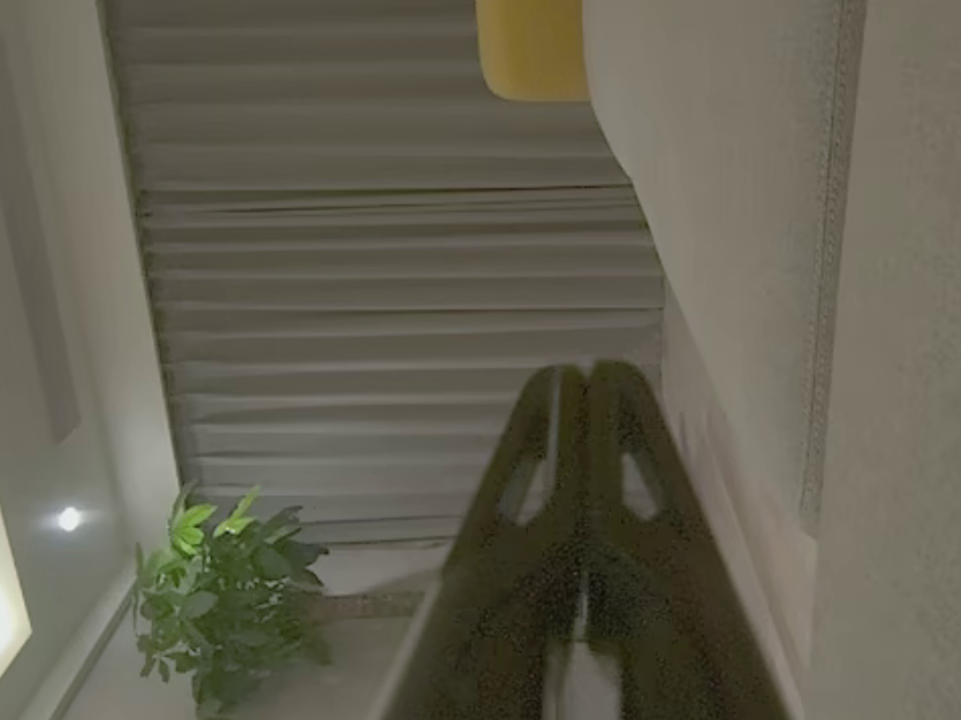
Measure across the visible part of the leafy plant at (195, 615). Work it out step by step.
Physical size ≈ 60.3 cm
Edges: (132, 618), (312, 611)
Size in the image = √((312 - 132)² + (618 - 611)²) = 180 px
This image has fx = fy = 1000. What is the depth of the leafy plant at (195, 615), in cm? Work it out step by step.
Distance = focal length · physical size / size in the image = 1000 · 60.3 / 180 = 335.0 cm
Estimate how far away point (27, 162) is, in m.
3.496
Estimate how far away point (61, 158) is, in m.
3.592
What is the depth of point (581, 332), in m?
3.985
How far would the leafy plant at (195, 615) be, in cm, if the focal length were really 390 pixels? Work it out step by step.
Distance = focal length · physical size / size in the image = 390 · 60.3 / 180 = 130.7 cm
